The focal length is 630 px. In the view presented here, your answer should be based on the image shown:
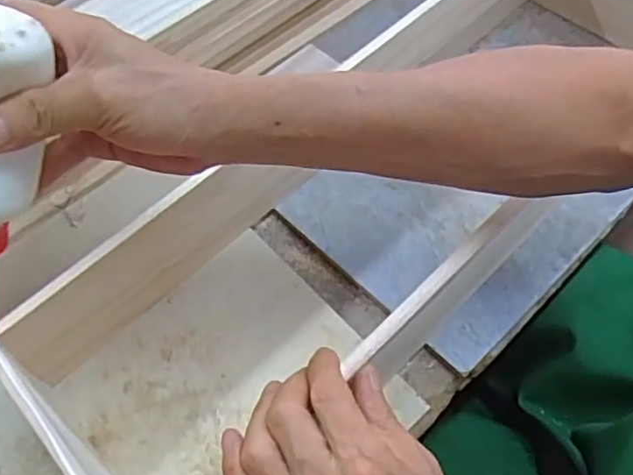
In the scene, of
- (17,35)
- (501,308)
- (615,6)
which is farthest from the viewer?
(615,6)

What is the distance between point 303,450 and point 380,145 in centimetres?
15.3

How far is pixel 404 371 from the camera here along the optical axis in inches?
17.29

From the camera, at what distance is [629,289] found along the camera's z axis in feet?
1.674

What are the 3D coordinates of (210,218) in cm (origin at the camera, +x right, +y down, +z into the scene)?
(-8.0, -1.5, 47.4)

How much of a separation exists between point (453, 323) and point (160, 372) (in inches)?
8.10

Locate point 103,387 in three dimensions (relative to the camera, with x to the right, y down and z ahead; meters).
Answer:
(-0.145, 0.102, 0.430)

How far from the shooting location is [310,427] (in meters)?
0.306

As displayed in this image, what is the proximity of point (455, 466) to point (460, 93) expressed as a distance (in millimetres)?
298

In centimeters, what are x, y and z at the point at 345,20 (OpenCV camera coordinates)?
(2.8, -20.9, 60.3)

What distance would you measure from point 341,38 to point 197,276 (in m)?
0.275

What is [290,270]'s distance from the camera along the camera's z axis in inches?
18.52

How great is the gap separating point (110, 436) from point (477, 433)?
277 millimetres

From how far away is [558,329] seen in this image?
50.2cm

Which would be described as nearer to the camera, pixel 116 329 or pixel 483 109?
pixel 483 109

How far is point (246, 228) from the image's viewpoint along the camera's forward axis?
499mm

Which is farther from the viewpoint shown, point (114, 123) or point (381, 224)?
point (381, 224)

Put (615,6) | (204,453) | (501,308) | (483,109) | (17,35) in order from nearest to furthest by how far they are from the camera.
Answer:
(17,35) → (483,109) → (204,453) → (501,308) → (615,6)

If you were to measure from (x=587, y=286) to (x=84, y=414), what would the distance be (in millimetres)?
395

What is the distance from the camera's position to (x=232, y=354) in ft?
1.446

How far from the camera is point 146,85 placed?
0.285 meters

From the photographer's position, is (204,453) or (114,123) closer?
(114,123)

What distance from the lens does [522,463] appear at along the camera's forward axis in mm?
470
